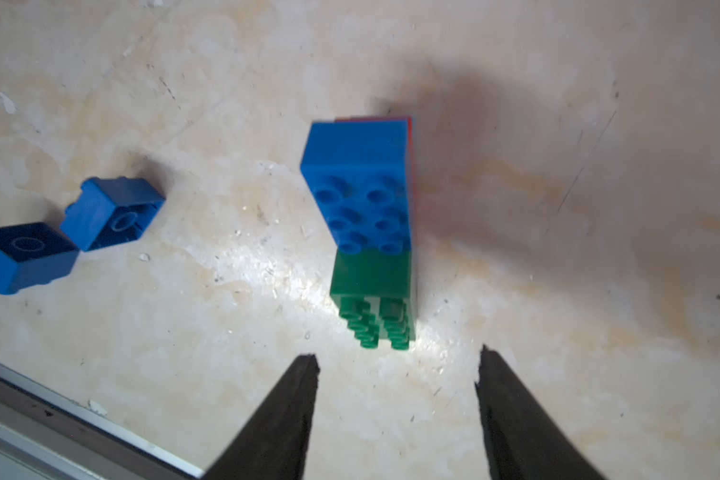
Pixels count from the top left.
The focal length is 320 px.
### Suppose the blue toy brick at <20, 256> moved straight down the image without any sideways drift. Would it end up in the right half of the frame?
no

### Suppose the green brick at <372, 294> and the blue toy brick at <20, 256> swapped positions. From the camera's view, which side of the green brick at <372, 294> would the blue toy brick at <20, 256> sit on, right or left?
right

